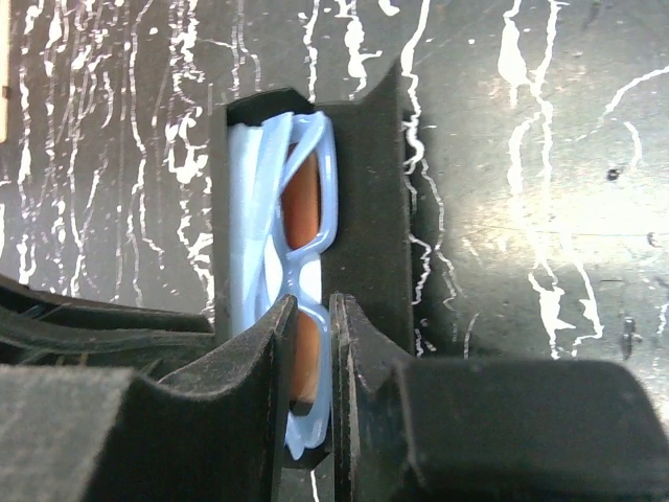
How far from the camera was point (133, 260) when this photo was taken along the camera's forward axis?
265mm

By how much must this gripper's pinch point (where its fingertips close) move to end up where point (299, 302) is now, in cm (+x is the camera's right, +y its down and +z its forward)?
(-0.8, 0.4, 3.2)

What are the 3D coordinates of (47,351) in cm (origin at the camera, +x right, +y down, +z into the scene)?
(-9.8, 3.3, 13.8)

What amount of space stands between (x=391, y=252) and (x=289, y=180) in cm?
5.4

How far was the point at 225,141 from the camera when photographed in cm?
18.9

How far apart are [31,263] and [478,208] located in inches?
13.35

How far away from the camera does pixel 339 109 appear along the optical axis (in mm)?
198

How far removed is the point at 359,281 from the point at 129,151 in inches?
7.55

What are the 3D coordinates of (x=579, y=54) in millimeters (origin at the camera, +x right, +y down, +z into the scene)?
(91, -75, 152)

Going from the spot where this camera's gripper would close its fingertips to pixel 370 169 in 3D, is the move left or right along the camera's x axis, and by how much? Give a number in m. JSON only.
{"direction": "right", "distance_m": 0.024}

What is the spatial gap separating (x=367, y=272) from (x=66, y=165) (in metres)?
0.262

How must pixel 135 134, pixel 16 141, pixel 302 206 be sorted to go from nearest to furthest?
pixel 302 206, pixel 135 134, pixel 16 141

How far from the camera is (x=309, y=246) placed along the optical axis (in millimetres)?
184

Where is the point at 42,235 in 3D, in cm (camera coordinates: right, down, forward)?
(-22.9, -1.5, 31.8)

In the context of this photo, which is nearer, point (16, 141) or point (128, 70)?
point (128, 70)

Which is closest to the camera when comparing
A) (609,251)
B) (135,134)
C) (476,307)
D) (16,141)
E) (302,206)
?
(609,251)

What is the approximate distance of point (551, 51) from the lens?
15.6 cm

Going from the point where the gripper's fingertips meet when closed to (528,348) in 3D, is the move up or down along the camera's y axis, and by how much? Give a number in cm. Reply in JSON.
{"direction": "down", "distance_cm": 1.9}

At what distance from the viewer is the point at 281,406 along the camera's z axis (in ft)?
0.339

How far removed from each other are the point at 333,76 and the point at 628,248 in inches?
5.76

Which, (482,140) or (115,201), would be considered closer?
(482,140)

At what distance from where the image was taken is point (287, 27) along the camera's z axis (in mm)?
216

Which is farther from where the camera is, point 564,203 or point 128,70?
point 128,70

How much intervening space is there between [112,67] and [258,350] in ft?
0.939

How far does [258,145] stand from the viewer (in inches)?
7.19

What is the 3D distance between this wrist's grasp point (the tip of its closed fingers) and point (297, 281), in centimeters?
3.9

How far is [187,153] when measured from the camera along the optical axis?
0.247 meters
